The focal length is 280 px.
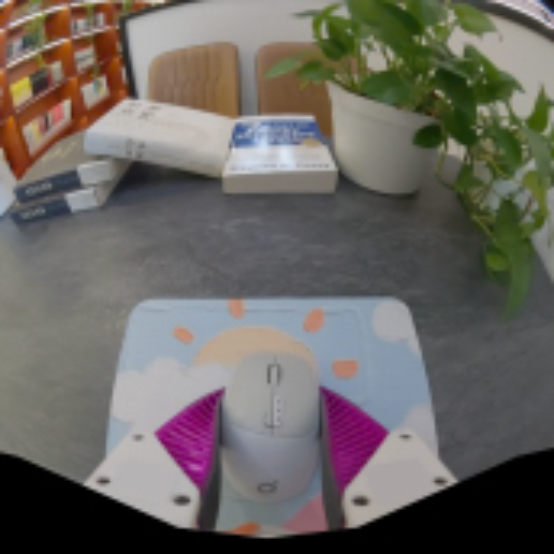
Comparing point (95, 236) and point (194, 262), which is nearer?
point (194, 262)

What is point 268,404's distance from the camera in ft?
0.408

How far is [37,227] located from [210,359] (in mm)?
389

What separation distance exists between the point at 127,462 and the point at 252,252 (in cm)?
23.0

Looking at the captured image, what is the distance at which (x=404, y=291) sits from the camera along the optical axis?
25.2cm

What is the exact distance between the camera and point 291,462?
0.115 m

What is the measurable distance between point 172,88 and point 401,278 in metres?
1.199

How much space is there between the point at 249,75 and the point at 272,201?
1.079m

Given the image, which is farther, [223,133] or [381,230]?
[223,133]

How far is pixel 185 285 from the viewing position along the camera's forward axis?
10.11 inches

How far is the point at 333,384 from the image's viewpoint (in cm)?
19.8

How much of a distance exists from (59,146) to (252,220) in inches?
17.17

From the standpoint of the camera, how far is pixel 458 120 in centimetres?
19.8

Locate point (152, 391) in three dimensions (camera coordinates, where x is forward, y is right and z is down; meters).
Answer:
(0.192, -0.096, 0.089)

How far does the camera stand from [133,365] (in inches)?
8.02

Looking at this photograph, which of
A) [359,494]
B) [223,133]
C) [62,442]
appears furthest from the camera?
[223,133]

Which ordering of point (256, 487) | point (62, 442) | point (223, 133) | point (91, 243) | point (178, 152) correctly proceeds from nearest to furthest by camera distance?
1. point (256, 487)
2. point (62, 442)
3. point (91, 243)
4. point (178, 152)
5. point (223, 133)

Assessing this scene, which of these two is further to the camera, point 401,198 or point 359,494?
point 401,198

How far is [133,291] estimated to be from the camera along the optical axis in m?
0.252

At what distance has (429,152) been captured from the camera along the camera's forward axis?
28.6 centimetres

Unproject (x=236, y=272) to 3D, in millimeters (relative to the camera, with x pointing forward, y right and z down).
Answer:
(266, -38, -5)

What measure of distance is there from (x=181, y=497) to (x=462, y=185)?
349 mm

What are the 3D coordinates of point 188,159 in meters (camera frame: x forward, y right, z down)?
(0.334, -0.115, -0.155)
